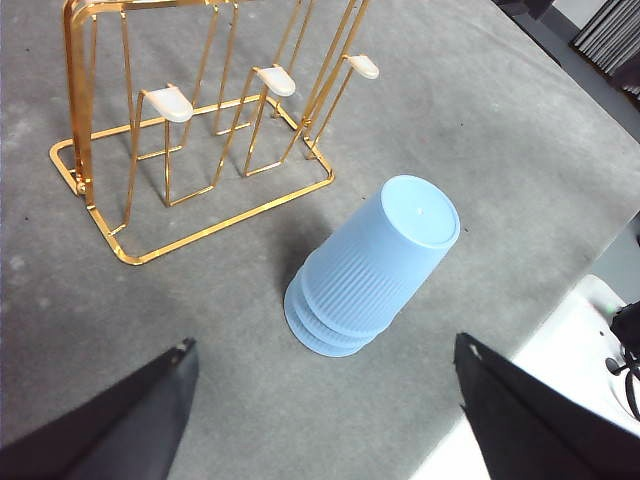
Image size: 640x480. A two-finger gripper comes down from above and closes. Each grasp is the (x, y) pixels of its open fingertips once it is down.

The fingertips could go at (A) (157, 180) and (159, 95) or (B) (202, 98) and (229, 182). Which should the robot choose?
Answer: A

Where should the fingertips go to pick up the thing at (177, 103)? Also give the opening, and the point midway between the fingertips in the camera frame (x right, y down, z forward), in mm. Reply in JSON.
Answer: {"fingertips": [[121, 157], [201, 114]], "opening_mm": 65, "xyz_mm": [-101, -66, 283]}

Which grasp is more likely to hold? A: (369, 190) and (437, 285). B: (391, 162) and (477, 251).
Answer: A

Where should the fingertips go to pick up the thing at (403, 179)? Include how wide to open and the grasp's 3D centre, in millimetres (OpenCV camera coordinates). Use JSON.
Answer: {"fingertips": [[343, 195], [439, 293]], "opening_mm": 89, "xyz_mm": [41, 2, 296]}

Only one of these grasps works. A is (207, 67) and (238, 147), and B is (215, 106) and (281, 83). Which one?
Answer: B

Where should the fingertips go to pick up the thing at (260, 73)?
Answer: [[242, 69], [276, 145]]

